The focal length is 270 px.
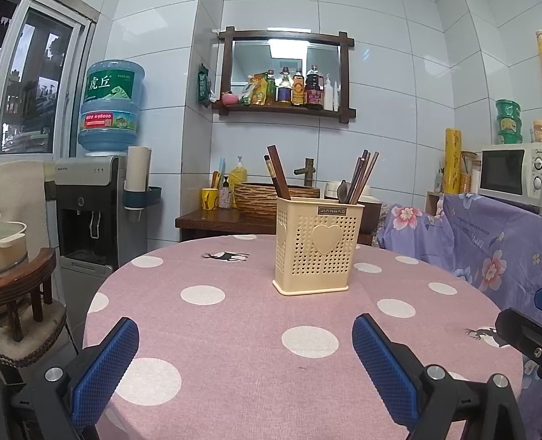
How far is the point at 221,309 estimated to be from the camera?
36.5cm

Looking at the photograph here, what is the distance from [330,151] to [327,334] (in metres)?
1.246

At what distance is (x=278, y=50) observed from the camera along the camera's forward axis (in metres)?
1.339

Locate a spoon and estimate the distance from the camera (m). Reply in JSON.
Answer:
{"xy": [343, 192], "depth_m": 0.471}

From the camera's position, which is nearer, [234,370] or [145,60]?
[234,370]

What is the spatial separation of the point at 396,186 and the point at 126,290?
4.790 feet

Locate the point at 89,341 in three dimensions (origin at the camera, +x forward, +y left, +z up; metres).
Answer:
(0.235, 0.211, -0.140)

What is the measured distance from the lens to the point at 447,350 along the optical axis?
10.59 inches

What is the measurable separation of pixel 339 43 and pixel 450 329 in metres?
1.521

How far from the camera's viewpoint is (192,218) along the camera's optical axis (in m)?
1.083

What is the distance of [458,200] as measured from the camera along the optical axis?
3.499ft

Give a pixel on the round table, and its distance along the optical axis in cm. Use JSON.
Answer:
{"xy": [245, 385], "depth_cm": 21.8}

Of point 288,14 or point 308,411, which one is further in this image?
point 288,14

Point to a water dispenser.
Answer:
(93, 211)

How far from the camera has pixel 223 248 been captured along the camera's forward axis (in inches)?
26.43

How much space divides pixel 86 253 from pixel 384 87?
1.752 metres

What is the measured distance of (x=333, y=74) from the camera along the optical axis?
4.423ft

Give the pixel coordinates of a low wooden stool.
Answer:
(24, 293)

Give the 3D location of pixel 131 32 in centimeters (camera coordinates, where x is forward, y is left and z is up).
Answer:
(96.8, 66.7, 98.0)

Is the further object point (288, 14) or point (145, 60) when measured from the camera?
point (288, 14)

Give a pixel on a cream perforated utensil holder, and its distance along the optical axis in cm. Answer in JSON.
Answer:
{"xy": [316, 250], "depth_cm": 42.8}

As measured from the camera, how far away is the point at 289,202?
40.2 cm
